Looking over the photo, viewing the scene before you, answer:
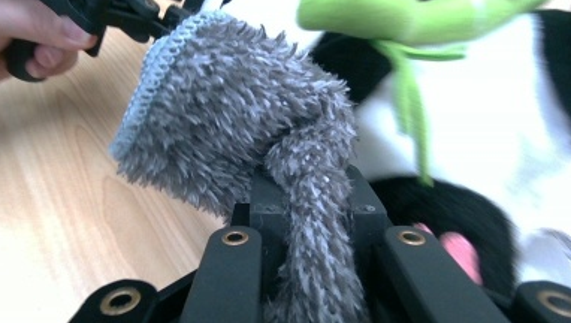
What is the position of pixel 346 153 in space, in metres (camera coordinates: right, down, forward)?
(0.016, -0.002, 0.089)

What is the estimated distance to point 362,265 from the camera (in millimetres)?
77

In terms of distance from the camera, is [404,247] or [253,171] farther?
[253,171]

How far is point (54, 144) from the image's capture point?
239mm

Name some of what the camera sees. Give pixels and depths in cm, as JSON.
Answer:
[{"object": "grey sock", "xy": [221, 129], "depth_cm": 9.2}]

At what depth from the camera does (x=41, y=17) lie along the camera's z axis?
6.24 inches

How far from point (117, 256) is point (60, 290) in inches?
1.36

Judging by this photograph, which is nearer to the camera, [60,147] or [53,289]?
[53,289]

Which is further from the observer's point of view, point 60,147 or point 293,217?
point 60,147

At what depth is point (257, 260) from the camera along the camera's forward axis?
0.063 meters

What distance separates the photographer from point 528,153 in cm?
12.3

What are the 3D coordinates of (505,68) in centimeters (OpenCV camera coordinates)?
(8.6, -3.6, 12.8)

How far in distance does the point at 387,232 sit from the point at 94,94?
273 millimetres

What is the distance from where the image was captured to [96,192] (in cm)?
21.5

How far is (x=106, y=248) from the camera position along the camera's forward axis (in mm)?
194

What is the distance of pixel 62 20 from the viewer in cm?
16.0

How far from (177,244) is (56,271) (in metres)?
0.073

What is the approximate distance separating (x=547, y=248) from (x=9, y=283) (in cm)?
31.2
